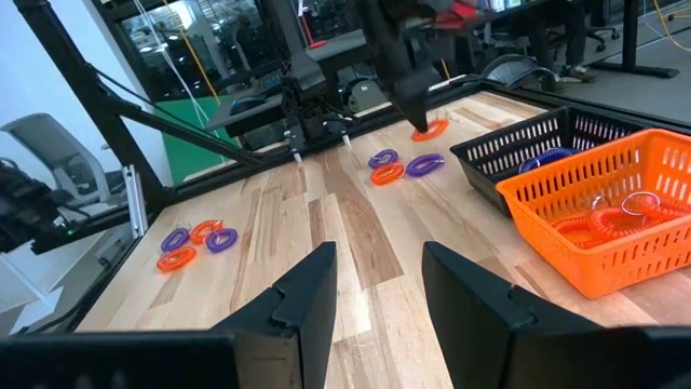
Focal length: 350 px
- Does the orange basket near (641, 162) lie left or right of the jaws? Tell me briefly.
- Right, I think.
- is the gripper right of the orange keychain near (387, 173)
Return a boolean.
- False
- Gripper needs to go left or right to reach the purple spring keychain near (425, 163)? Tell me briefly.
- From what I can see, right.
- how far left or right do the fingers have to go to be in line with the black basket near (567, 128)
Report lengths in cm. Tell me briefly.
- Maybe 24.5 cm right.
- What's the camera's distance to the orange keychain near (387, 173), in cm? Tell me briefly.
- Looks like 52.8 cm.
